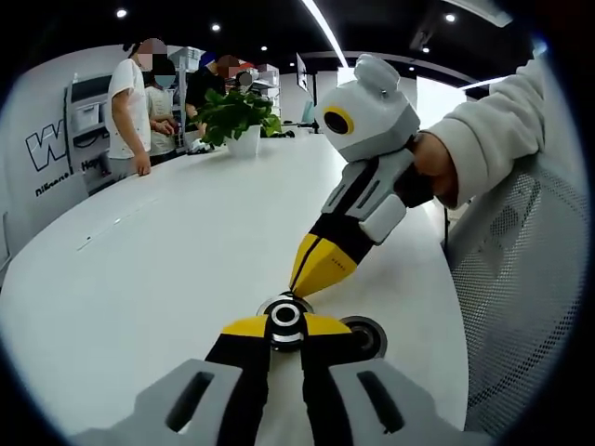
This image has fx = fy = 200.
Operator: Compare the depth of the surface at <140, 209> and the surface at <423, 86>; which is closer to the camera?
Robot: the surface at <140, 209>
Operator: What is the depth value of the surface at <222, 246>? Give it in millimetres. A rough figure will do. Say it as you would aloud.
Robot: two hundred twenty-nine millimetres
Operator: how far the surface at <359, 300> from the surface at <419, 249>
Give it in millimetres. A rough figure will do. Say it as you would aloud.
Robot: one hundred twenty-four millimetres
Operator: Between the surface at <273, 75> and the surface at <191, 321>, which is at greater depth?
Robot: the surface at <273, 75>
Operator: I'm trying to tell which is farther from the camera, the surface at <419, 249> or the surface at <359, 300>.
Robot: the surface at <419, 249>
